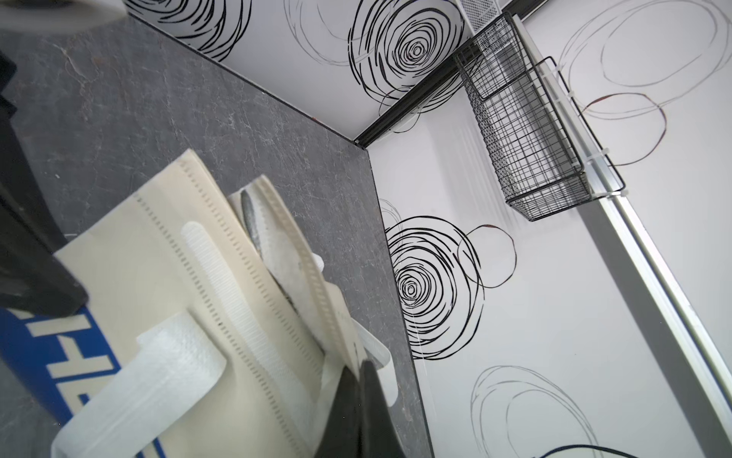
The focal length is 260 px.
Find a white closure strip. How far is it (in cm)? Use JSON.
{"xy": [174, 371], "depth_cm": 9.4}
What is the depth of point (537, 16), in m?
0.532
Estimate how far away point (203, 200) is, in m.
0.098
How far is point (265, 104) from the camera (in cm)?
50.9
